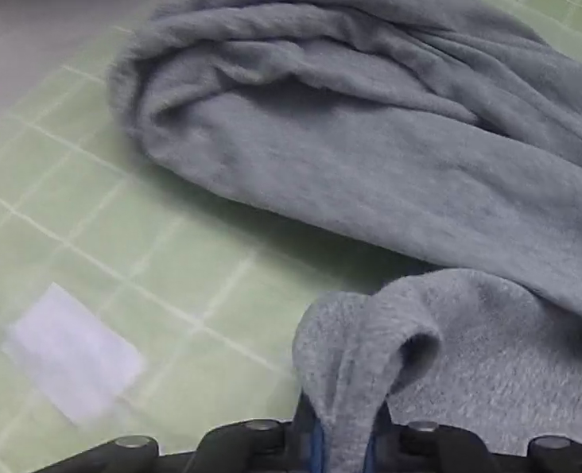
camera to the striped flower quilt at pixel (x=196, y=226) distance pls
I don't see the striped flower quilt anywhere in the frame.
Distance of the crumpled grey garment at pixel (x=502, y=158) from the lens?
Around 9.5 inches
